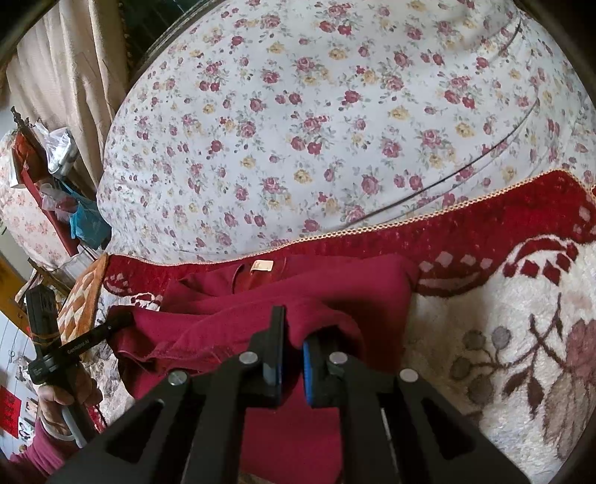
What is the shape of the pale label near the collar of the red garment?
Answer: The label is roughly rectangular.
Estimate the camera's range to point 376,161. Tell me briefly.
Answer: 11.0 inches from the camera.
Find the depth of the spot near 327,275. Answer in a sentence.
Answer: It's about 9.1 inches away.
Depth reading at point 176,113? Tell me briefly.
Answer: Estimated at 15.0 inches.
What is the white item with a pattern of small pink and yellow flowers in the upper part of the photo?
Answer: It is a piece of floral fabric that appears to be bedding.
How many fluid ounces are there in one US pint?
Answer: There are 16 US fluid ounces in one US pint.
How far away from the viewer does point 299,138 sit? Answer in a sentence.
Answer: It's roughly 12.7 inches from the lens.
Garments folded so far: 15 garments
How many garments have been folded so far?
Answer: 15 garments
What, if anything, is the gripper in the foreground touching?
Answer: The gripper is touching the dark red cloth in front of it.
